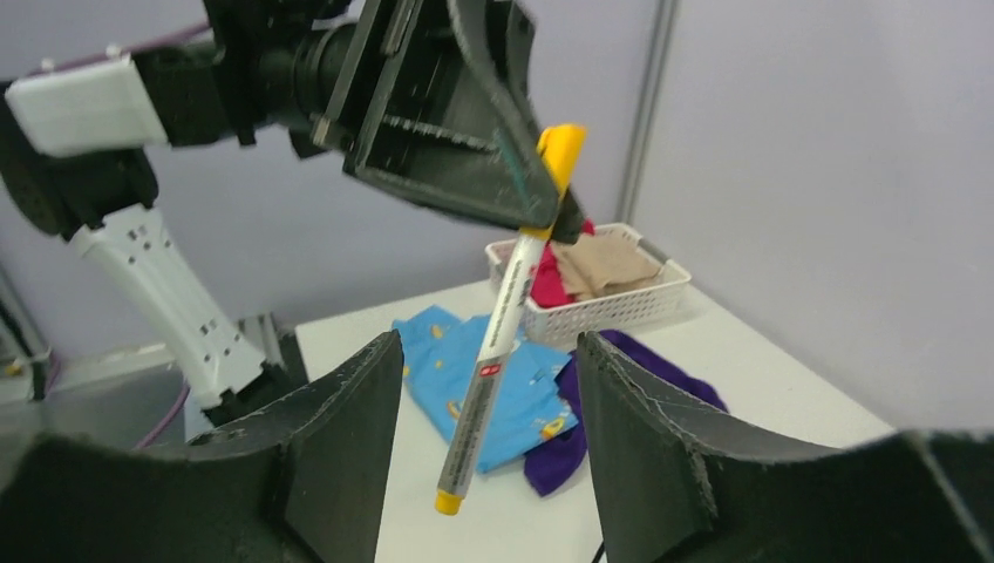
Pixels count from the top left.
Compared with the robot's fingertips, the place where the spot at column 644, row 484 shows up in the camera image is lower.
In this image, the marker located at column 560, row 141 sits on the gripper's right.
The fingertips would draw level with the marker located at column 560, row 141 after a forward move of 6.6 centimetres.
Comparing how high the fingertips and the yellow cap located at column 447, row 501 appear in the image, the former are higher.
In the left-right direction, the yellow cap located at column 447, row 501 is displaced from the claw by 1.5 centimetres left.
